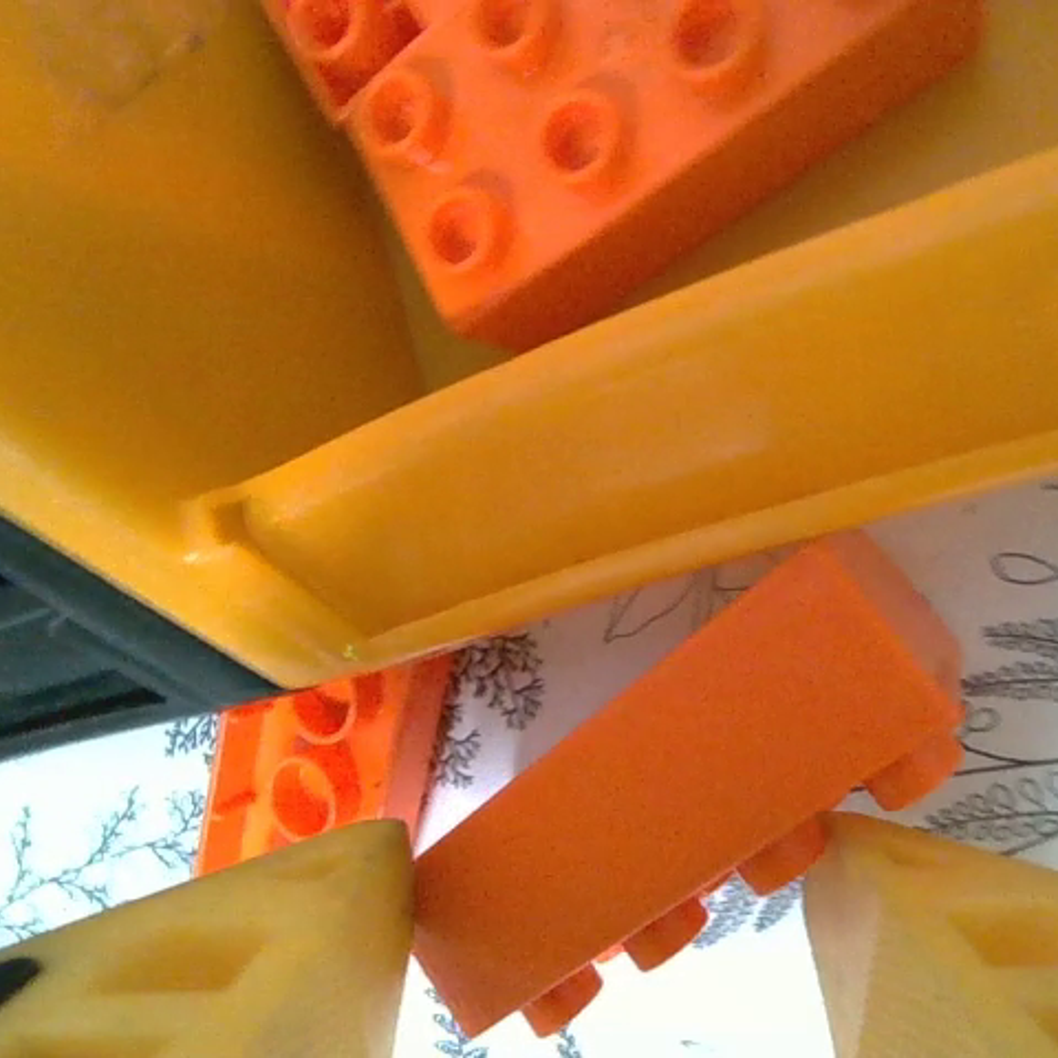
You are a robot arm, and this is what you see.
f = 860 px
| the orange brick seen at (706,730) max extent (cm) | 7 |
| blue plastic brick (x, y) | can't see any blue plastic brick |
